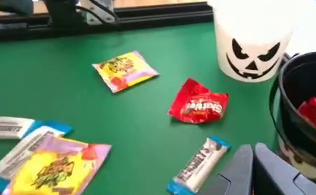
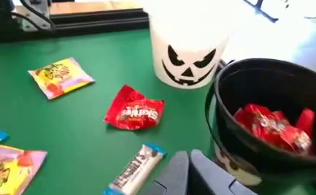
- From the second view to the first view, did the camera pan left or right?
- left
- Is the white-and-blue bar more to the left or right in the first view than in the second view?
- right
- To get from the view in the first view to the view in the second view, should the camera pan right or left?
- right
